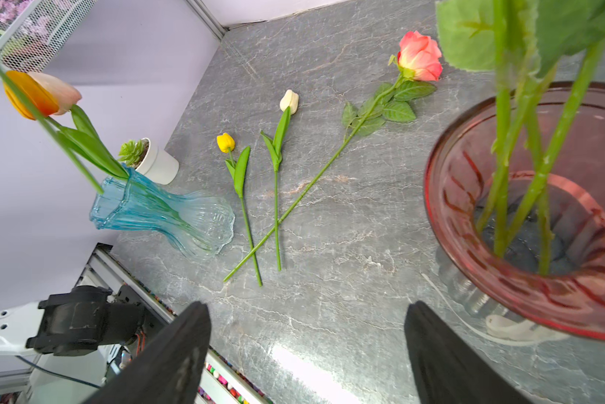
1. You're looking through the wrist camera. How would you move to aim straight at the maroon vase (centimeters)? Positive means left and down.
-12, 0
